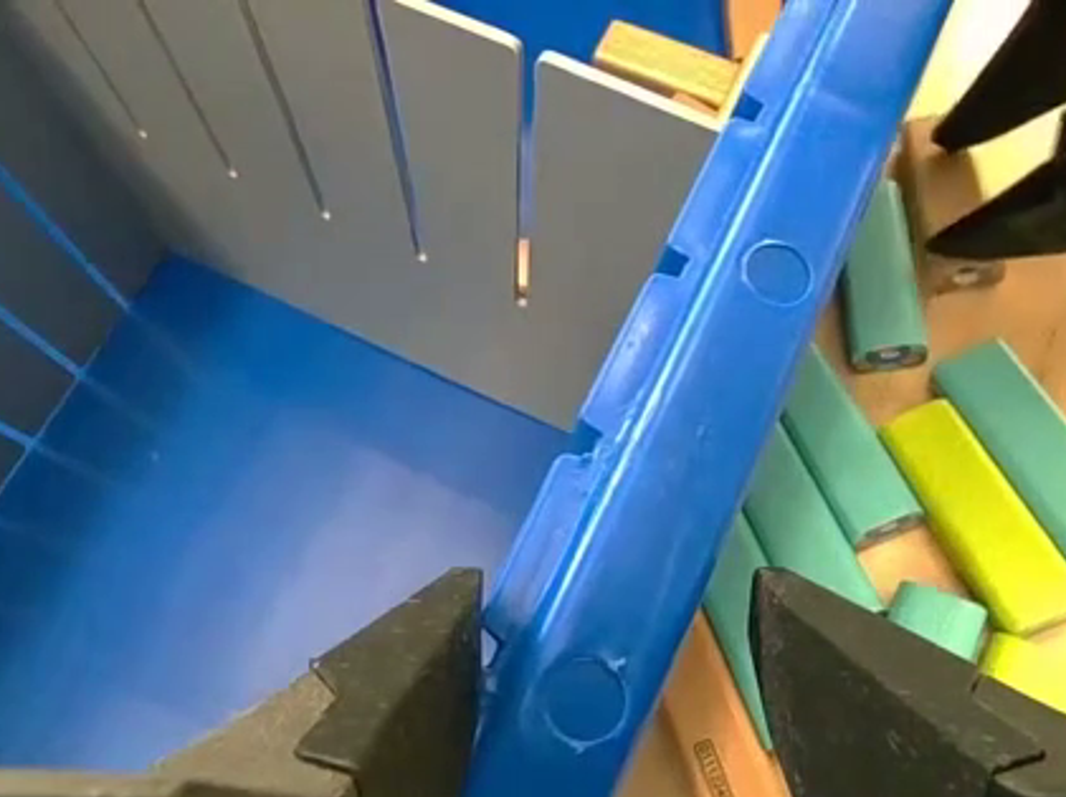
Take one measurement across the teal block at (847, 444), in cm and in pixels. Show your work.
True size ≈ 2.4 cm
Endpoints: (807, 468), (873, 429)
Size in the image = sqrt((873 - 807)^2 + (468 - 429)^2) = 77 px
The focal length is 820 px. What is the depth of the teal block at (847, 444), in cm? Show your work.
Depth = focal length * true size / size in the image = 820 * 2.4 / 77 = 25.6 cm
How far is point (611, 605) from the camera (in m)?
0.096
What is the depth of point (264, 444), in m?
0.283
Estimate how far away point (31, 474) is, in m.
0.286
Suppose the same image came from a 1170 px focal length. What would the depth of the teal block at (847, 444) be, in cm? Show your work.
Depth = focal length * true size / size in the image = 1170 * 2.4 / 77 = 36.5 cm
